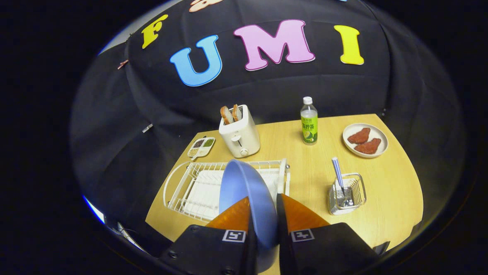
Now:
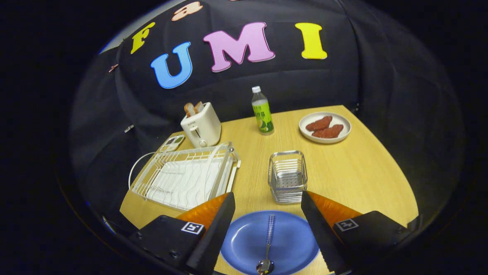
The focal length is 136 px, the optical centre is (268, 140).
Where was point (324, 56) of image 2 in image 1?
[361, 62]
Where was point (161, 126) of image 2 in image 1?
[184, 125]
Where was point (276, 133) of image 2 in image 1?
[320, 143]
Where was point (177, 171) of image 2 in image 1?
[218, 182]
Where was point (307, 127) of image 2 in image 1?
[349, 139]
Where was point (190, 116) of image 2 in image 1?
[229, 123]
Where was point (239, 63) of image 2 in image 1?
[277, 62]
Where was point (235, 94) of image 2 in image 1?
[270, 96]
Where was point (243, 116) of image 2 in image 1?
[279, 120]
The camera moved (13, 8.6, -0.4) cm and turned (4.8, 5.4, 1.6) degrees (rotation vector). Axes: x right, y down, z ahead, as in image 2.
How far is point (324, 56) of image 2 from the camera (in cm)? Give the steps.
In image 1: (361, 62)
Lens distortion: too large to triangulate
Depth ≈ 58.3 cm
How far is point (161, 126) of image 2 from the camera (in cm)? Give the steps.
In image 1: (184, 125)
Lens distortion: too large to triangulate
Depth ≈ 81.5 cm
